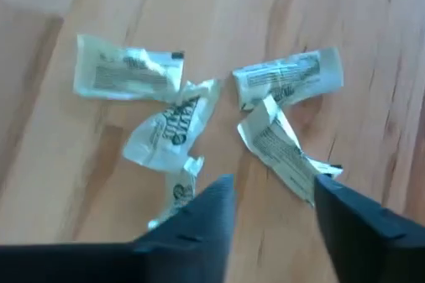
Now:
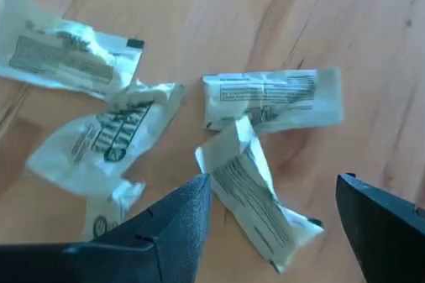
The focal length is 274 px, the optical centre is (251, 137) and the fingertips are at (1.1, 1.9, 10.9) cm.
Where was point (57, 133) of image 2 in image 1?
[137, 130]
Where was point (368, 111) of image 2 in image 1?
[366, 75]
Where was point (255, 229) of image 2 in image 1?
[291, 178]
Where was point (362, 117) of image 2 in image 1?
[362, 80]
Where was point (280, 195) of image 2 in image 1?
[306, 150]
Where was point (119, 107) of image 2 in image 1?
[176, 104]
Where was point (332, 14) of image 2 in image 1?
[324, 3]
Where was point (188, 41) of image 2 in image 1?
[216, 45]
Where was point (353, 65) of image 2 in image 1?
[348, 40]
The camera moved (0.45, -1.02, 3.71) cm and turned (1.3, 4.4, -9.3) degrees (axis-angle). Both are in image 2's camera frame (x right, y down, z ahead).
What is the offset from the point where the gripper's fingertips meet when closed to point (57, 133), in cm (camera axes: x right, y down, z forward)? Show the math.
Same point in image 1: (137, 130)
Lens distortion: small
Without the rotation = (137, 130) rotated by (-1.3, -4.4, 9.3) degrees = (114, 115)
Shift in x = 114 − 57 = 57 px
Pixels from centre = 114 − 251 = -137 px
Depth = (focal length × move right − pixels from centre × move ahead) / shift = (274 × 0.45 − (-137) × 3.71) / 57 = (123.3 − (-508.27)) / 57 = 631.57 / 57 = 11.1 cm
Right of the camera = (x − centre x) × depth / focal length = (57 − 251) × 11.1 / 274 = -7.9 cm
Down from the camera = (y − centre y) × depth / focal length = (133 − 137) × 11.1 / 274 = -0.2 cm
Offset = (right, down, depth) − fingertips = (-7.9, -0.2, 11.1) − (1.1, 1.9, 10.9) = (-9.0, -2.1, 0.2) cm
Between the fingers? no
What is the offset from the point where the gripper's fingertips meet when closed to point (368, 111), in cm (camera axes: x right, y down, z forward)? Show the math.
Same point in image 1: (366, 75)
Lens distortion: small
Without the rotation = (366, 75) rotated by (-1.3, -4.4, 9.3) degrees = (349, 100)
Shift in x = 349 − 368 = -19 px
Pixels from centre = 349 − 251 = 98 px
Depth = (focal length × move right − pixels from centre × move ahead) / shift = (274 × 0.45 − 98 × 3.71) / (-19) = (123.3 − 363.58) / (-19) = -240.28 / (-19) = 12.6 cm
Right of the camera = (x − centre x) × depth / focal length = (368 − 251) × 12.6 / 274 = 5.4 cm
Down from the camera = (y − centre y) × depth / focal length = (111 − 137) × 12.6 / 274 = -1.2 cm
Offset = (right, down, depth) − fingertips = (5.4, -1.2, 12.6) − (1.1, 1.9, 10.9) = (4.3, -3.1, 1.7) cm
Between the fingers? no
